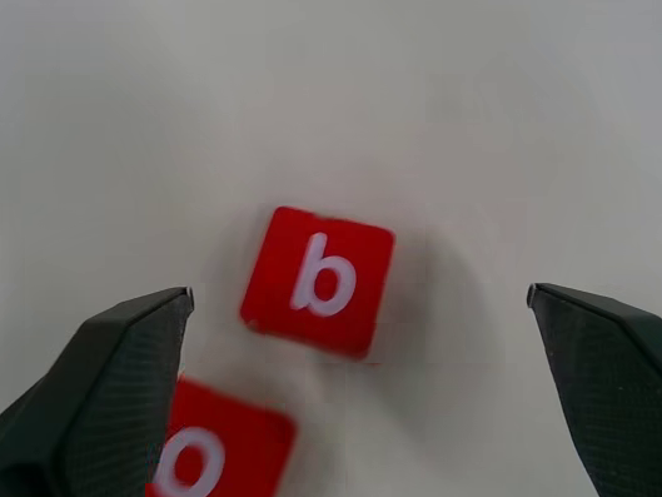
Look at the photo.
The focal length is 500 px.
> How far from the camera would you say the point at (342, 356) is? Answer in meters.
roughly 0.122 m
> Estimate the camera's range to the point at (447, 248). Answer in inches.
roughly 5.1 in
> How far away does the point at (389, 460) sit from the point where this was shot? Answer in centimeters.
roughly 11.3 cm
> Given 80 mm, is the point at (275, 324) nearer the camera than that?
nope
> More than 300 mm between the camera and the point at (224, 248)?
nope
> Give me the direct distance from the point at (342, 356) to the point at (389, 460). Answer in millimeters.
roughly 27 mm
